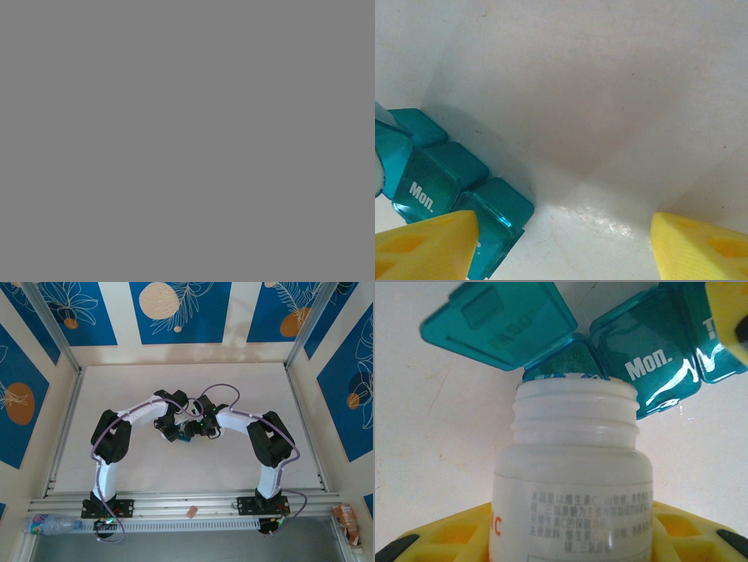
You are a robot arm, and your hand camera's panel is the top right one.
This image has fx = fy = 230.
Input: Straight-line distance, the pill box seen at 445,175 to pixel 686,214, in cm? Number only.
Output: 10
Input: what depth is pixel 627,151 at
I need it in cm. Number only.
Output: 9
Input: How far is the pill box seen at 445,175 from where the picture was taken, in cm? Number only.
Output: 9
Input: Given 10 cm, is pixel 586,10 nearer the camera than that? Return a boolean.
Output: true
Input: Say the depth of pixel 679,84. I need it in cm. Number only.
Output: 8
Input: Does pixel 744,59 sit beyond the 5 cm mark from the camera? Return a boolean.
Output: true
